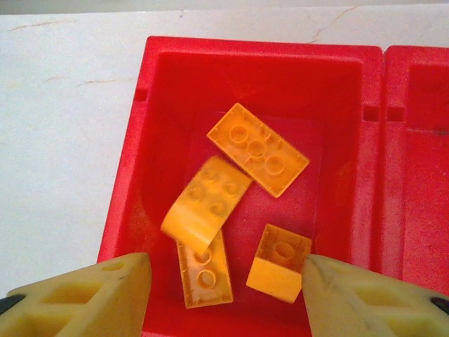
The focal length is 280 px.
Find the real distance, not the image one, between the yellow lego at (242, 136) and the long yellow plastic brick at (205, 274). (in m)
Answer:
0.091 metres
